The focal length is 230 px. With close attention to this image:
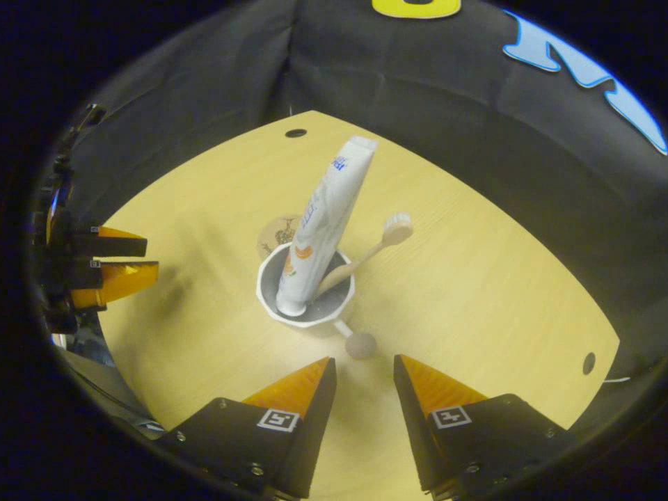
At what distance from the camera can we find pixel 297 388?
9.8cm

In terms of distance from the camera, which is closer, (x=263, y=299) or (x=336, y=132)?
(x=263, y=299)

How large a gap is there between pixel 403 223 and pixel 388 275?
172 millimetres

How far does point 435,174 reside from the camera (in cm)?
39.4

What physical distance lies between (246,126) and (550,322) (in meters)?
1.267

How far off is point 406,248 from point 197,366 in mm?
341

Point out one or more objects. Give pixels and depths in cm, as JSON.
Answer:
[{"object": "toothpaste tube", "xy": [325, 216], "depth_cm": 13.9}, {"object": "round coaster", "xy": [277, 233], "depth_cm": 30.9}, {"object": "white cup", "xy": [316, 324], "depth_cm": 14.9}, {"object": "wooden desktop", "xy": [488, 292], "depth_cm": 25.0}, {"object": "toothbrush", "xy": [396, 232], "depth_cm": 11.9}]

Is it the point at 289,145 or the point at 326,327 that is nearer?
the point at 326,327

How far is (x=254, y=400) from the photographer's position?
8.0 cm

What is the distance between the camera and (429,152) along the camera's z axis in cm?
44.5

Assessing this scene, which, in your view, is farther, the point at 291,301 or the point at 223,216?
the point at 223,216

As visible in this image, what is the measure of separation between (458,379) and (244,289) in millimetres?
294

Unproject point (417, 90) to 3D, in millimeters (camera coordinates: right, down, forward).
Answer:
(171, -421, 358)

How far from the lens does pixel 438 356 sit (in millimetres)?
211

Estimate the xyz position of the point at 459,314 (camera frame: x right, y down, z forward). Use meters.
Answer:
(0.155, 0.092, 0.237)

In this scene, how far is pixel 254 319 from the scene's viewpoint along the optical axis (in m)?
0.248

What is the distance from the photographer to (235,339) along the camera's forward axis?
0.235m

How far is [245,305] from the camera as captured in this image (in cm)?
25.9
